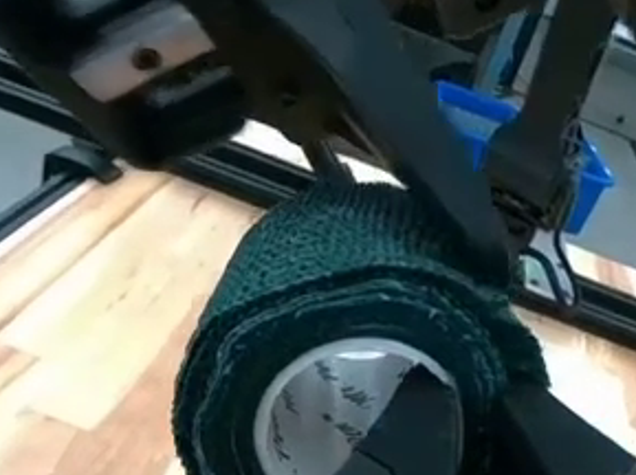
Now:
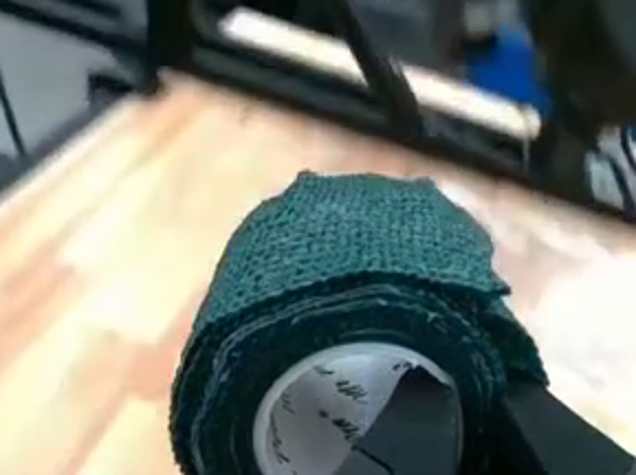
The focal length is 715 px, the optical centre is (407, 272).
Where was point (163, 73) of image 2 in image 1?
[119, 162]
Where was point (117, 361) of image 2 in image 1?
[54, 443]
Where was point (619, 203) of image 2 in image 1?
[551, 296]
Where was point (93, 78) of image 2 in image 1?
[50, 162]
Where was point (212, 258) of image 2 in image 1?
[155, 342]
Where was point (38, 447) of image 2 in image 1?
out of view
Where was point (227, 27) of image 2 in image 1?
hidden
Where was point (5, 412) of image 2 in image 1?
out of view
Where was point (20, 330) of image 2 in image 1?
out of view
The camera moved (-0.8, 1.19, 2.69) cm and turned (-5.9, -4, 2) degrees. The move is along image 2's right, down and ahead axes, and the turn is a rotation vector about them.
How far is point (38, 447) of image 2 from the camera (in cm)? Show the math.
In image 1: out of view, so can't triangulate
Depth by eye ≈ 32.4 cm
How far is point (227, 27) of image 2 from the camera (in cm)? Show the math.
In image 1: hidden, so can't triangulate
Depth by eye ≈ 72.2 cm
